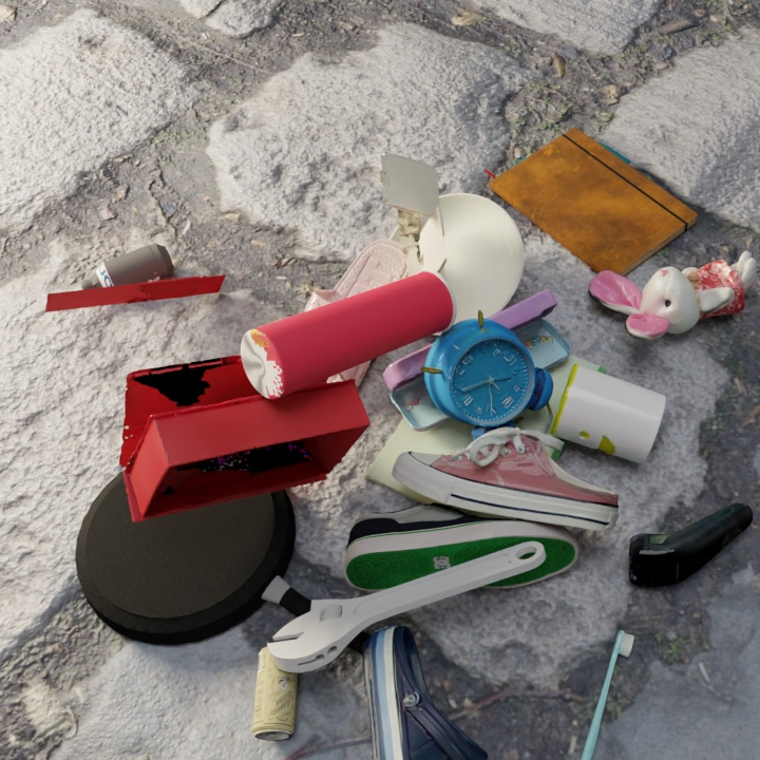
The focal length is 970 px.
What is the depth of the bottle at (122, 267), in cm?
121.2
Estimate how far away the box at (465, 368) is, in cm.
110.8
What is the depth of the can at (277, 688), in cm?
91.7
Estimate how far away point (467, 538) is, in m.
0.95
